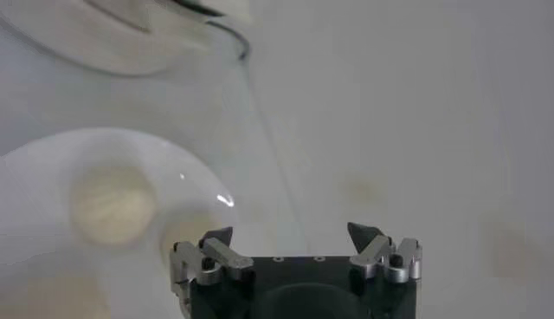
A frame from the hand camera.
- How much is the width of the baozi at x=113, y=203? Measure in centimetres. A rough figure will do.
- 8 cm.
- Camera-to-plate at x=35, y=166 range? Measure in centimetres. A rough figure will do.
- 25 cm.
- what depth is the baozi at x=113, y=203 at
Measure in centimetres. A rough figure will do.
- 30 cm.
